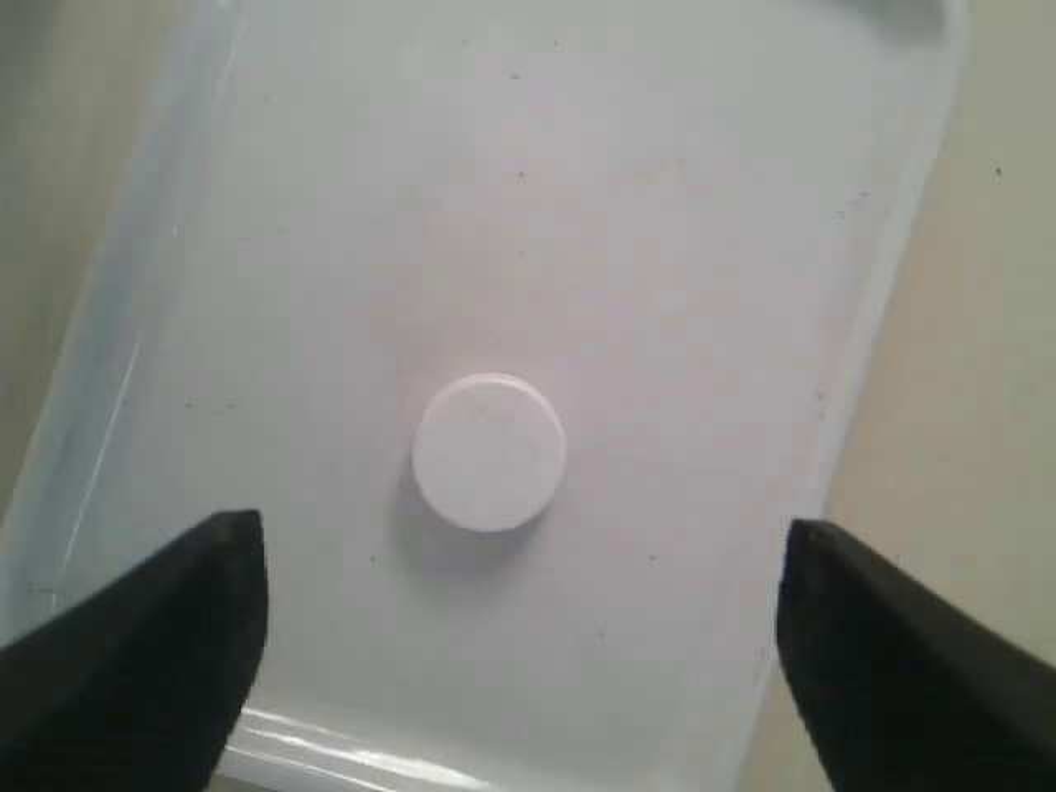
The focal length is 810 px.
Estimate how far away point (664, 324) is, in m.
0.218
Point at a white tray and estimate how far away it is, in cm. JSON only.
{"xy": [636, 207], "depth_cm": 21.7}
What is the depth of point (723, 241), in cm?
21.9
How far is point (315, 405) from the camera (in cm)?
21.1
